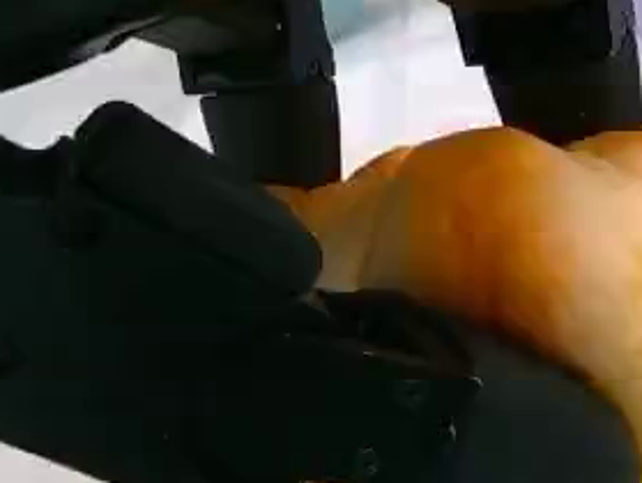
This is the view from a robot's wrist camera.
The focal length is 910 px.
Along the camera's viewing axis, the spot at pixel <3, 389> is 8.5 centimetres out.
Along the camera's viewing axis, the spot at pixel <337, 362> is 9.0 centimetres out.
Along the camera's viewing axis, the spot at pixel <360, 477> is 9.3 centimetres out.
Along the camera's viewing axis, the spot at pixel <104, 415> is 8.8 centimetres out.
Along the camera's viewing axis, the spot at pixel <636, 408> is 10.8 centimetres out.
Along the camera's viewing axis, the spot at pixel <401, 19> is 36.3 centimetres out.
